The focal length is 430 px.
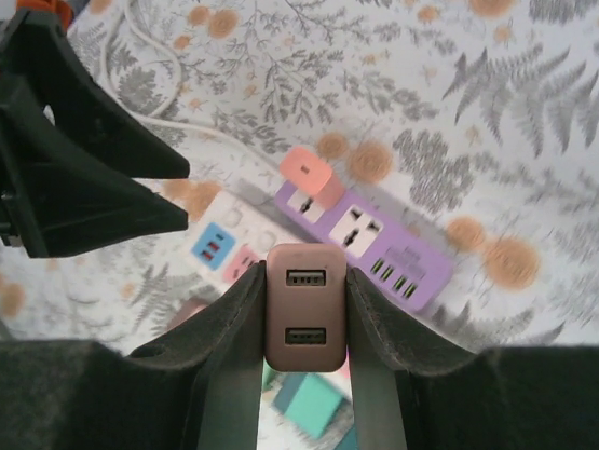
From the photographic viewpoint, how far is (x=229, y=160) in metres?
0.445

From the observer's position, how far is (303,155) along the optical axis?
0.332 m

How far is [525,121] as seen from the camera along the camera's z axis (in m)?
0.351

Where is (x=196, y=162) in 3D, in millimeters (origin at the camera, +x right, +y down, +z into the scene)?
(-110, -67, 458)

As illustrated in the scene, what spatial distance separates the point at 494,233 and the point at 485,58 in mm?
164

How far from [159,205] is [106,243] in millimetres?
38

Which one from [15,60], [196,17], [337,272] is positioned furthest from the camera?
[196,17]

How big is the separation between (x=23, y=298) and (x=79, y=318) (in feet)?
0.299

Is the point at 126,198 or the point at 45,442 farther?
the point at 126,198

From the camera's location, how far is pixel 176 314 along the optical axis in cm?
38.5

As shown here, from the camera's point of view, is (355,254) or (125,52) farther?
(125,52)

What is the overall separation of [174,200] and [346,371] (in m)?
0.257

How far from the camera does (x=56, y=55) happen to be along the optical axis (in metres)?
0.231

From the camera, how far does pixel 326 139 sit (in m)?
0.412

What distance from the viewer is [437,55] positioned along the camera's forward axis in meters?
0.394

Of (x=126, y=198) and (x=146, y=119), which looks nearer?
(x=126, y=198)

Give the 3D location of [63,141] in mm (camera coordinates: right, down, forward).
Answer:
(-113, -40, 205)

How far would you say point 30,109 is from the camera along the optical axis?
188mm

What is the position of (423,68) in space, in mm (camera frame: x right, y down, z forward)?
(118, -148, 395)

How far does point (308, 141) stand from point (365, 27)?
0.135m

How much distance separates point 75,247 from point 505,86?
14.06 inches

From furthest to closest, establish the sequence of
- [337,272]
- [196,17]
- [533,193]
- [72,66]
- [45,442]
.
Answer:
[196,17] → [533,193] → [72,66] → [337,272] → [45,442]

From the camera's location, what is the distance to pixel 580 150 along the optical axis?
1.084ft
